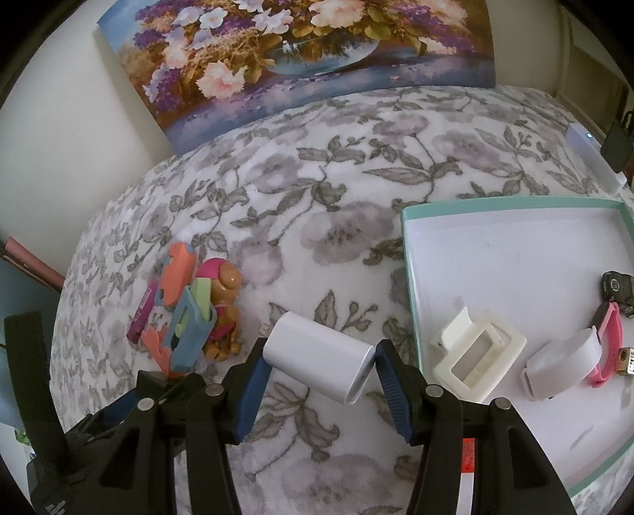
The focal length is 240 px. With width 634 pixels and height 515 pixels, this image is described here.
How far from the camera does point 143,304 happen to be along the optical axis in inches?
8.72

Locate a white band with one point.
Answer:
(563,359)

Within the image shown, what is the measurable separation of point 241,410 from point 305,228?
0.532 feet

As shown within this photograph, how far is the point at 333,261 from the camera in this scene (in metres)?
0.187

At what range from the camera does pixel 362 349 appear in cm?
9.2

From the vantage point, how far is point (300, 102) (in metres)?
0.307

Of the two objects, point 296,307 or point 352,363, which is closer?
point 352,363

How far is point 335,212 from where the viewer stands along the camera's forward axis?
20.4 centimetres

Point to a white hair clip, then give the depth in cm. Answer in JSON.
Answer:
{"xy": [478, 359], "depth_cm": 12.3}

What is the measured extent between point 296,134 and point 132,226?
1.032 ft

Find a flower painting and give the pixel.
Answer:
[309,56]

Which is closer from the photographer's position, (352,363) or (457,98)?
(352,363)

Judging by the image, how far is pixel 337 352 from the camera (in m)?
0.092

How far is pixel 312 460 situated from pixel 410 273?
139mm

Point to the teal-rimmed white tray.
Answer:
(412, 276)

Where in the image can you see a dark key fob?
(616,283)

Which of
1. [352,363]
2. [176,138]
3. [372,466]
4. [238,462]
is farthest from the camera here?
[176,138]

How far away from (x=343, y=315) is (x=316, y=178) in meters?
0.139

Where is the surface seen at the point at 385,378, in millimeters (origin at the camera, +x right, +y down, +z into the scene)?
(27, 43, 96)

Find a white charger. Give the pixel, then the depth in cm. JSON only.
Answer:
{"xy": [319, 363], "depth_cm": 9.1}

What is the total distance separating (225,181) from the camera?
0.273 m

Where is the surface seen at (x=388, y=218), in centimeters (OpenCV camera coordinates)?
(5.4, -4.9, 18.8)

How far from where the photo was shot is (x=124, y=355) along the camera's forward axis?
215 millimetres
